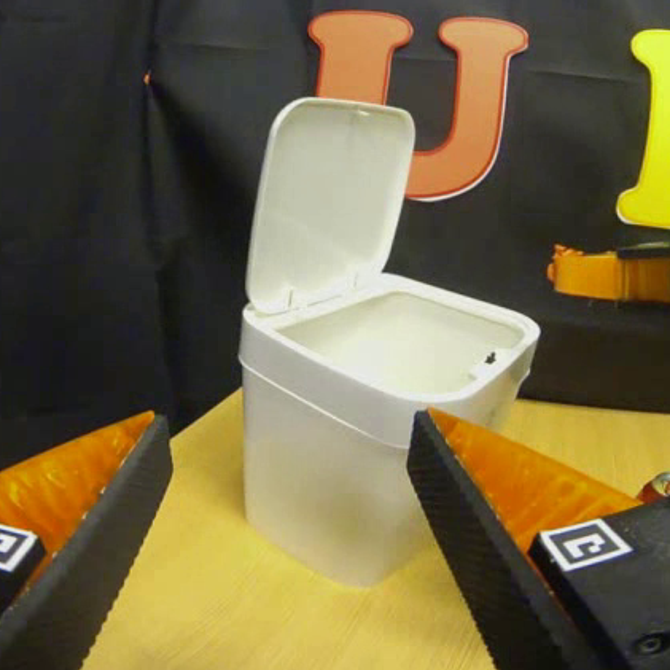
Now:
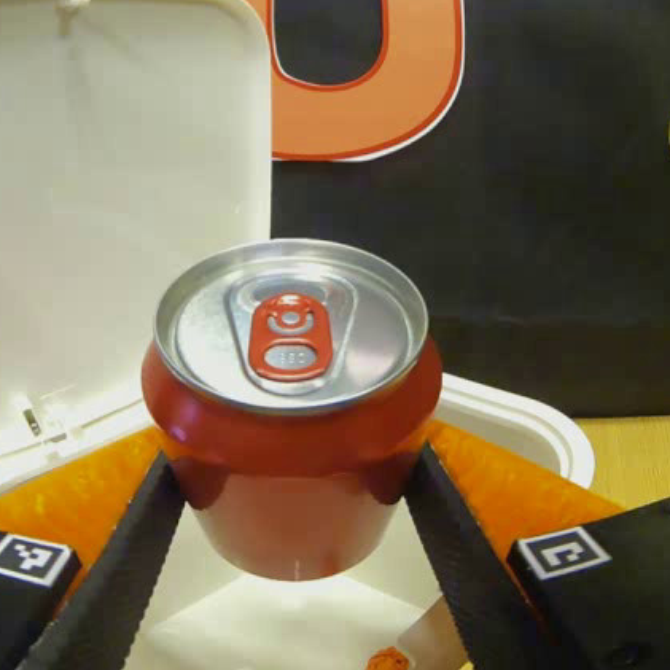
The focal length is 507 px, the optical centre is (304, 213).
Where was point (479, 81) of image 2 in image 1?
[506, 161]
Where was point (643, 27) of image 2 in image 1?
[612, 137]
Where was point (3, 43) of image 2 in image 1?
[334, 132]
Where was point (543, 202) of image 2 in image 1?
[532, 238]
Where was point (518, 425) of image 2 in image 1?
[503, 323]
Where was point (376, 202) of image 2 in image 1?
[430, 227]
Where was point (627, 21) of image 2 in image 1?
[602, 132]
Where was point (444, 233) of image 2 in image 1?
[469, 250]
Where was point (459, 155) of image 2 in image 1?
[485, 203]
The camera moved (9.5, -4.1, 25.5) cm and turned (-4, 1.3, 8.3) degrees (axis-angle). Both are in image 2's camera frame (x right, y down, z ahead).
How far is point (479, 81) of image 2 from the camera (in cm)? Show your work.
Same point in image 1: (506, 161)
Lens distortion: too large to triangulate
Depth by eye ≈ 38.0 cm
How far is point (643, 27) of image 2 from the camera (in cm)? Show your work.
Same point in image 1: (612, 137)
Lens distortion: too large to triangulate
Depth by eye ≈ 31.8 cm
